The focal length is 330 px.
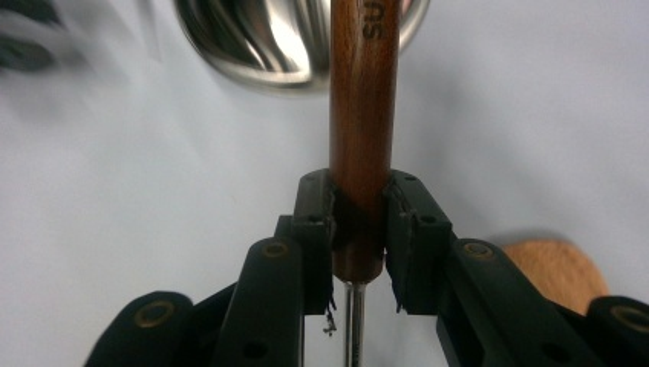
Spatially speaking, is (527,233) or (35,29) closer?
(527,233)

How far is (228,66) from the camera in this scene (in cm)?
18.0

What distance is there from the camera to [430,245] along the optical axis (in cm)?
7.4

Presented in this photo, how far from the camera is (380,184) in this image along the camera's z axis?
9.1 centimetres

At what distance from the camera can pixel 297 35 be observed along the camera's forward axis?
173 mm

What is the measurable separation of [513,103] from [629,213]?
0.079 metres

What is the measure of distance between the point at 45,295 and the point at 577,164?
0.954 ft

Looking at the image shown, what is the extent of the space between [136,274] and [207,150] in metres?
0.077

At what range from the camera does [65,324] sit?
0.178 metres

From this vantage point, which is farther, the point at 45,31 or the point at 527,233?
the point at 45,31

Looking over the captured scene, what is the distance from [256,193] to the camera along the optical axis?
0.177 meters

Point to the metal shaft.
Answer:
(352, 321)

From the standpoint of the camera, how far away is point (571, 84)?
0.562 ft

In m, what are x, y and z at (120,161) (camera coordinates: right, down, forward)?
(-0.113, -0.013, 0.184)

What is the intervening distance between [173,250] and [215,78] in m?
0.096

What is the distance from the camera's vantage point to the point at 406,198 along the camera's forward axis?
0.278ft

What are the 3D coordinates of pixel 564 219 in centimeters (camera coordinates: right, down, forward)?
(12.1, 1.8, 16.6)
